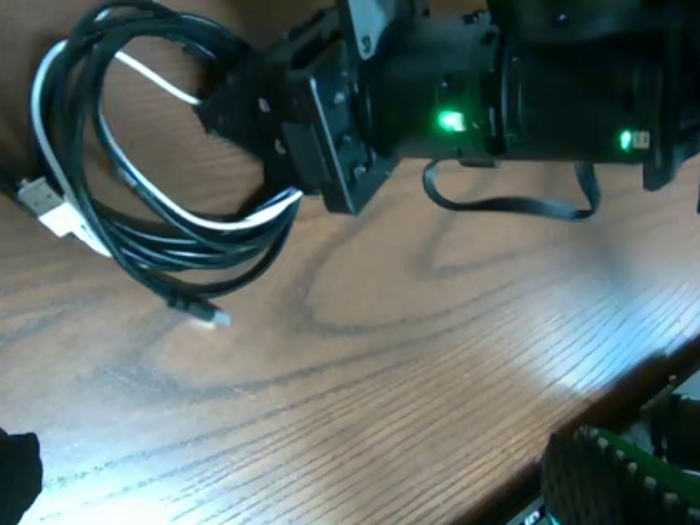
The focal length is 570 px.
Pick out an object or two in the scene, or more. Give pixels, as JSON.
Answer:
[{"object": "white strand", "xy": [259, 216]}]

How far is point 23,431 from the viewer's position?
22.7 centimetres

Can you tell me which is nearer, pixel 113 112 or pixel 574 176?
pixel 113 112

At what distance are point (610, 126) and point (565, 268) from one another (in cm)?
28.0

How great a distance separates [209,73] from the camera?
0.30 m

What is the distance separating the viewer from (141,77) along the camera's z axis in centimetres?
27.9

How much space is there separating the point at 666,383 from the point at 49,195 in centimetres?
49.3

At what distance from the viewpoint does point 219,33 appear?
0.30 metres

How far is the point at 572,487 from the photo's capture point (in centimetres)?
10.0

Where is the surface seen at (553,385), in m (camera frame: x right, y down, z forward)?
(0.145, 0.088, 0.422)

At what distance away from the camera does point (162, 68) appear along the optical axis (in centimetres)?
28.6

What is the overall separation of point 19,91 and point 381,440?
26.4 cm

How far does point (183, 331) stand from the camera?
0.28 m

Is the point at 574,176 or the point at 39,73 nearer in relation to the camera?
the point at 39,73

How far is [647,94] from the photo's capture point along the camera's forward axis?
174 millimetres

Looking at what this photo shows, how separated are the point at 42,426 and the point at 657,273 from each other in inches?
19.36

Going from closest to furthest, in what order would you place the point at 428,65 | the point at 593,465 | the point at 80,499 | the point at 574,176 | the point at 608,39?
the point at 593,465 → the point at 608,39 → the point at 428,65 → the point at 80,499 → the point at 574,176

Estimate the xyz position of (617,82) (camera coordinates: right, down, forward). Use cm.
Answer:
(7.9, -5.4, 17.6)
